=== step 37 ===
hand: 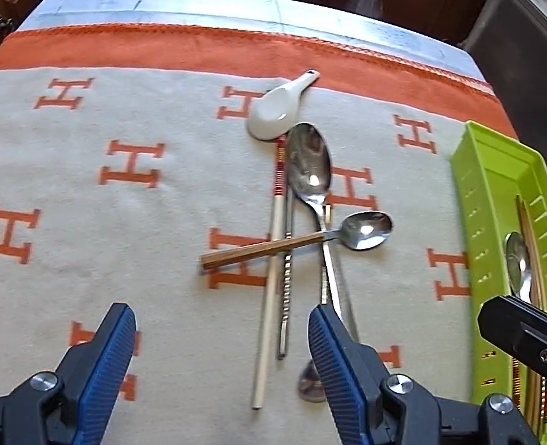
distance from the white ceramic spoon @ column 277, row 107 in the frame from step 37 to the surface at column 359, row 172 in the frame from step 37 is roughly 8.8cm
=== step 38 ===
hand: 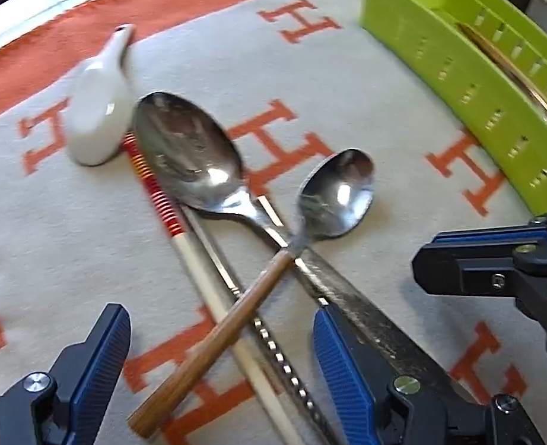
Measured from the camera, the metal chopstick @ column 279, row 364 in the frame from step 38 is 12.6cm away.
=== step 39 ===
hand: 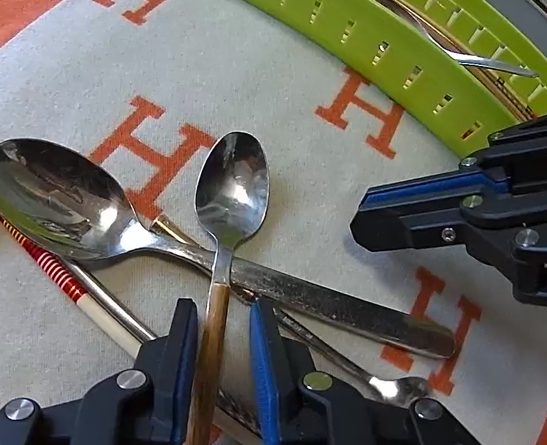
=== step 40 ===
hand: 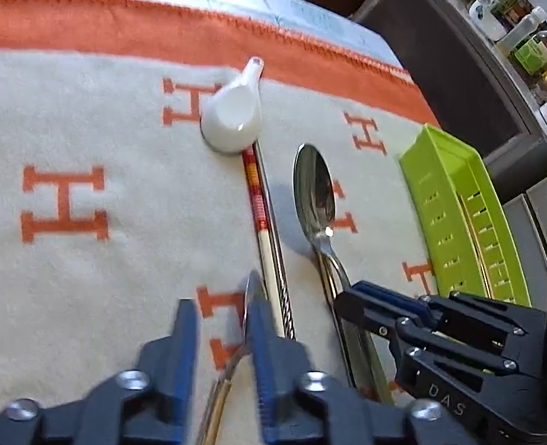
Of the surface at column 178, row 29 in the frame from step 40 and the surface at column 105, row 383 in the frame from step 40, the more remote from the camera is the surface at column 178, row 29 in the frame from step 40.
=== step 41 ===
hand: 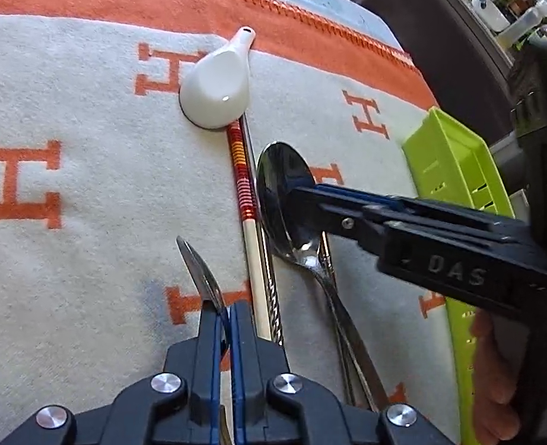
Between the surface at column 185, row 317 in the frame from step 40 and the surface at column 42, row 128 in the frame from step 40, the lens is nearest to the surface at column 185, row 317 in the frame from step 40.
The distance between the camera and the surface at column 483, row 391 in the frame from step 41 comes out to 14.1cm.
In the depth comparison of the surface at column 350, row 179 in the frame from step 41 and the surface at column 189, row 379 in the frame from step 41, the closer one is the surface at column 189, row 379 in the frame from step 41.
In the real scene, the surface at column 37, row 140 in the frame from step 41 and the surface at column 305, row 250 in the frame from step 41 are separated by 14.3cm, point to point.
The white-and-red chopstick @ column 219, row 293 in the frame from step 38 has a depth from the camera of 13.7cm.
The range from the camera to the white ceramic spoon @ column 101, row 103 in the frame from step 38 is 15.9cm.
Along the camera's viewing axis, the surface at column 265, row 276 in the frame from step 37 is 24.3cm out.
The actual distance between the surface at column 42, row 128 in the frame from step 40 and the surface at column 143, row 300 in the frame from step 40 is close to 11.5cm.
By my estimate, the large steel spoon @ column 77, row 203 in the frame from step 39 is 11.4cm from the camera.
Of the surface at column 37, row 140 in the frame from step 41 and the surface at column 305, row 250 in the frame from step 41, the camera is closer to the surface at column 37, row 140 in the frame from step 41.
